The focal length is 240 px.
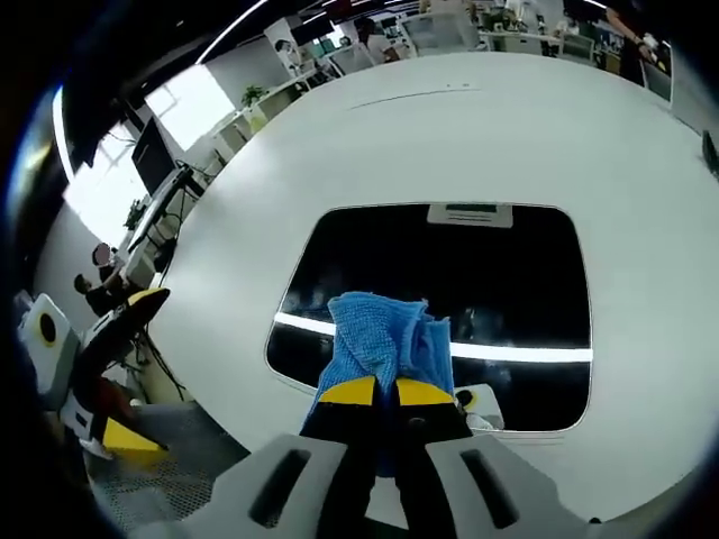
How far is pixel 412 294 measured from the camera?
155 millimetres

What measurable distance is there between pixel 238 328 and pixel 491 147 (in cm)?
33.4

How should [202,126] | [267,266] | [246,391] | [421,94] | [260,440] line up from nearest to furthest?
[260,440] → [246,391] → [267,266] → [421,94] → [202,126]

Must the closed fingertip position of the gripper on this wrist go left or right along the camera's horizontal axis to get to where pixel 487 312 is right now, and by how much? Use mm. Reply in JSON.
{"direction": "right", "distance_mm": 59}

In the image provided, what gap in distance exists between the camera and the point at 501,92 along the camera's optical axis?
0.297m

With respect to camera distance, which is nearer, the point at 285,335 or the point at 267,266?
the point at 285,335

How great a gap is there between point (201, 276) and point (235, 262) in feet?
0.302

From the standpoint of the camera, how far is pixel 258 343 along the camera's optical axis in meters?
0.188

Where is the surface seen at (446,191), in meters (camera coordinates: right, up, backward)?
(0.069, 0.075, -0.201)

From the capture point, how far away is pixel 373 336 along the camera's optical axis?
114 millimetres

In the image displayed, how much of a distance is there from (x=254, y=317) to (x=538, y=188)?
0.294m

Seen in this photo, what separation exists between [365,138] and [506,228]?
0.861 feet

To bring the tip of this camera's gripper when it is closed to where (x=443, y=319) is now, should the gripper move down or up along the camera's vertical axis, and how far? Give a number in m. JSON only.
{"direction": "up", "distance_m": 0.027}

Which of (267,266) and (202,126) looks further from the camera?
(202,126)

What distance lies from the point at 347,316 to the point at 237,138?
196.81 inches

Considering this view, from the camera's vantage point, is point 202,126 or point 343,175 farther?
point 202,126

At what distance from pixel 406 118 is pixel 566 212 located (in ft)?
0.940

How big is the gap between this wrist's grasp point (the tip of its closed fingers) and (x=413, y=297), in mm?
50

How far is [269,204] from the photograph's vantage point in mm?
313

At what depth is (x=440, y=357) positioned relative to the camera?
11.1 cm

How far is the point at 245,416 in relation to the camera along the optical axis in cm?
15.3

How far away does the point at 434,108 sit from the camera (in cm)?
31.5

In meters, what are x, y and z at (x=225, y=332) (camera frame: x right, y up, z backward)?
(-0.156, -0.064, -0.211)

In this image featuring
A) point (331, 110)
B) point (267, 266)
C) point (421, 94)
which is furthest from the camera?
point (331, 110)

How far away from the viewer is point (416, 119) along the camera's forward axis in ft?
1.008

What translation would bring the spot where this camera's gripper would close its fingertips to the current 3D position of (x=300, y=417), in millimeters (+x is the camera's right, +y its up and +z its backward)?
(-62, -48, -13)

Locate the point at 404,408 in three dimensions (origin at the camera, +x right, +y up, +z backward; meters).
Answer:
(0.013, -0.052, -0.080)
